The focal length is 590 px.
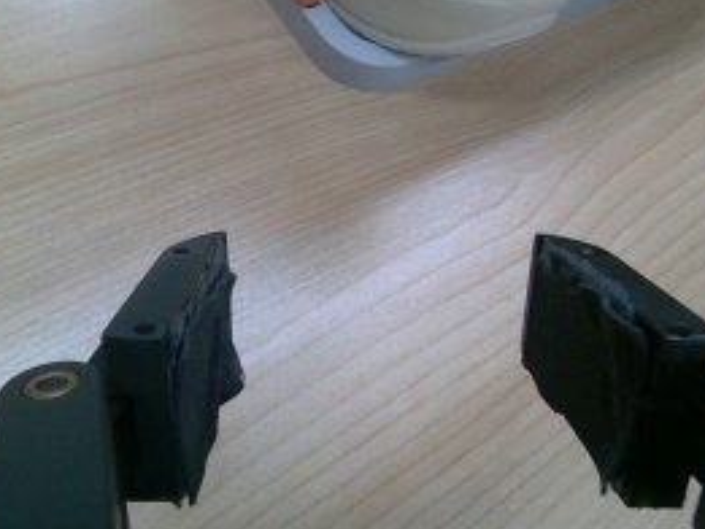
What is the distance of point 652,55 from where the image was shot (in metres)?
0.24

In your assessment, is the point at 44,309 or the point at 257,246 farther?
the point at 257,246

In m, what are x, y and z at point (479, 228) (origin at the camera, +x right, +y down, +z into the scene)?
(0.039, -0.011, 0.183)

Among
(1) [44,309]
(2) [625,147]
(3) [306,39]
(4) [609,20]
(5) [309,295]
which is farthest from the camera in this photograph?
(4) [609,20]

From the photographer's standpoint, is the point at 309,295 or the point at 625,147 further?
the point at 625,147

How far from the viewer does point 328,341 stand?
15.5cm

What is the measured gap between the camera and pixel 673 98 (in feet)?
0.76

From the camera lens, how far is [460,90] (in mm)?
203

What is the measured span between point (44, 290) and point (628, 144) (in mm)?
195

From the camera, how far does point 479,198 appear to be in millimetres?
187

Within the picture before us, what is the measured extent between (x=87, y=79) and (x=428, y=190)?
0.348ft

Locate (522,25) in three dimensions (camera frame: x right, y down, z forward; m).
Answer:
(0.050, -0.071, 0.176)

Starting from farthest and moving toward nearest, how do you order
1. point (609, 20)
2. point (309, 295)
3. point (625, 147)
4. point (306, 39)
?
point (609, 20)
point (625, 147)
point (306, 39)
point (309, 295)

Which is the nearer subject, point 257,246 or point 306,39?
point 257,246

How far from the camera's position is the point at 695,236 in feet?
0.67

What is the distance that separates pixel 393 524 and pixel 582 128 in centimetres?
15.0

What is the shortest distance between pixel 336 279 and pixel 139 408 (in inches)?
3.72

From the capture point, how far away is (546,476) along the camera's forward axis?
0.515ft

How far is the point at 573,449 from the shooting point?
0.532 feet

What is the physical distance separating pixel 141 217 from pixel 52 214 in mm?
22

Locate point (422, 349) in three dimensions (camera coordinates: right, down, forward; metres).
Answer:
(0.019, 0.023, 0.161)

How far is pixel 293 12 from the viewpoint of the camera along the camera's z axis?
0.615ft

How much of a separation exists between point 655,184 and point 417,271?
0.10 metres
